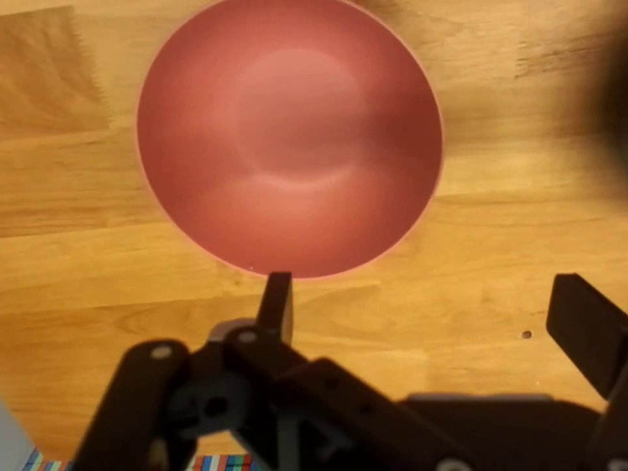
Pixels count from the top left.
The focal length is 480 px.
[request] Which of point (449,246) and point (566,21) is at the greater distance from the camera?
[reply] Point (449,246)
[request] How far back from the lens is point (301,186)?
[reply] 34.5 centimetres
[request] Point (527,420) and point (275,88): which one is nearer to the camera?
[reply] Point (527,420)
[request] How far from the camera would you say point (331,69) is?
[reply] 30.2 centimetres
